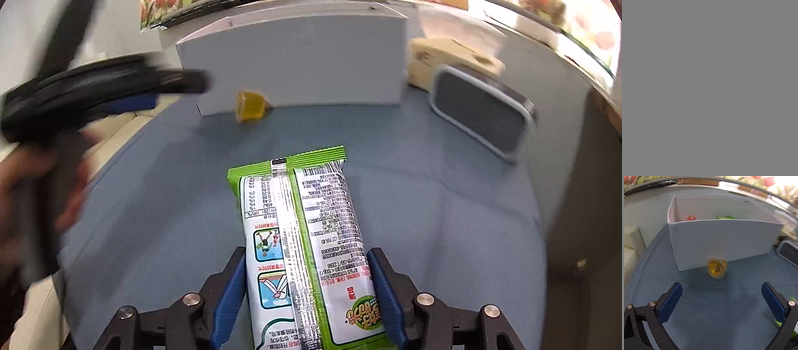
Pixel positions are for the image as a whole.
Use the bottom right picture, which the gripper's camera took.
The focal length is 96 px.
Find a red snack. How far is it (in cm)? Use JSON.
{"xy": [691, 218], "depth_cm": 30.3}
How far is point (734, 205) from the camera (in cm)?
34.6
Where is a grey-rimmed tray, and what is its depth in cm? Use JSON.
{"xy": [793, 255], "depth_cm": 28.0}
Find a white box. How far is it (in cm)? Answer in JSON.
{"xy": [724, 240], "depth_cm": 18.3}
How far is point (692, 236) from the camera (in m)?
0.149
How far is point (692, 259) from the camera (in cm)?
18.8
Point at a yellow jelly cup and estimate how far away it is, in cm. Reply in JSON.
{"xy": [716, 268], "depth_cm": 20.0}
